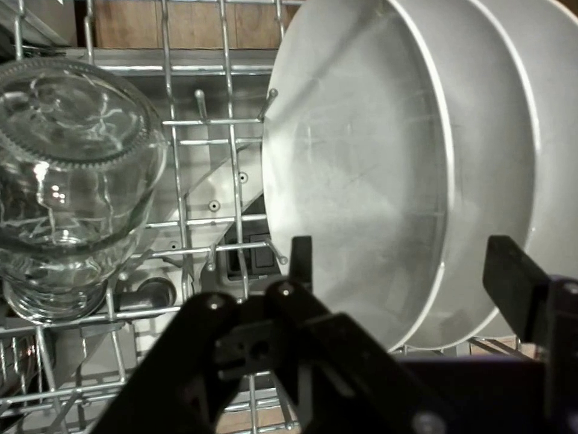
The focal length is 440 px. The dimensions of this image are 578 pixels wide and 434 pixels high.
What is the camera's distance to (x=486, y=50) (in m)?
0.186

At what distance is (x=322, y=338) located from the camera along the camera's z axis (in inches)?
3.63

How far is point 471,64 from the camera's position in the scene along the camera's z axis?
0.636 feet

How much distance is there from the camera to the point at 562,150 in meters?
0.195

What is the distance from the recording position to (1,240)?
196 millimetres

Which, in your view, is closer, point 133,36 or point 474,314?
point 474,314

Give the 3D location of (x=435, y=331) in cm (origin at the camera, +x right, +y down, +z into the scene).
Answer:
(7.7, 6.0, 22.7)

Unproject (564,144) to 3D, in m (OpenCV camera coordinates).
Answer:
(0.127, -0.033, 0.194)

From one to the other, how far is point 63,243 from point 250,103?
0.190 m

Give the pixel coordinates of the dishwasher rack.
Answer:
(230, 120)

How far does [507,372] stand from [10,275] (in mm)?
219

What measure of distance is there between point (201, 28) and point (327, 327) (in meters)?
0.898

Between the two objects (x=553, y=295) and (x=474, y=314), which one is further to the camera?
(x=474, y=314)

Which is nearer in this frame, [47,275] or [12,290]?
[47,275]

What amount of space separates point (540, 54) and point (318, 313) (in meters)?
0.171

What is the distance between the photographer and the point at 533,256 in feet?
0.678

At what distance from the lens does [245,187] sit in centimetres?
35.7

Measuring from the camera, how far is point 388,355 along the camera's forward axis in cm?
8.8
